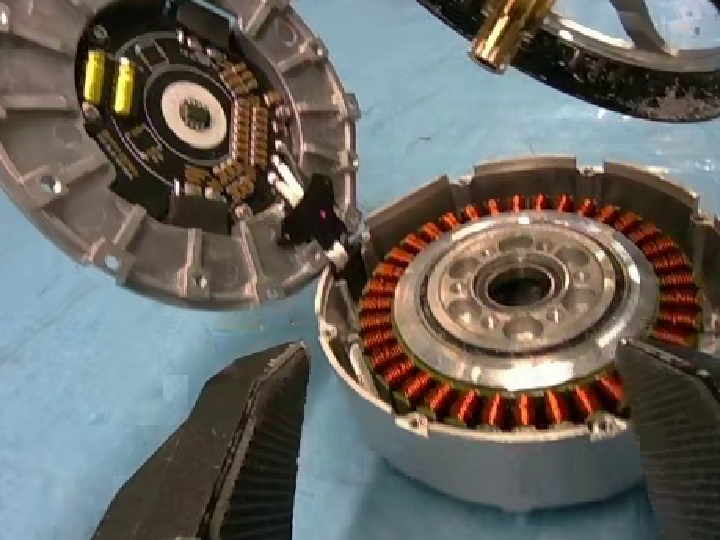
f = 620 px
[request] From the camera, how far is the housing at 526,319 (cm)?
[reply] The camera is 13.2 centimeters from the housing at 526,319.
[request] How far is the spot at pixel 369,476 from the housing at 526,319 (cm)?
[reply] The distance is about 5.3 centimeters.
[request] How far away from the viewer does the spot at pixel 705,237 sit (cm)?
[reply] Roughly 13.2 centimeters from the viewpoint.
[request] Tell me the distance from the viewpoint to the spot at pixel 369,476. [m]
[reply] Somewhere near 0.145 meters.
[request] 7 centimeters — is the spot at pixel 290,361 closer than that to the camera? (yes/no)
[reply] no
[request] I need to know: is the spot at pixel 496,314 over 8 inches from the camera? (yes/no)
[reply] no
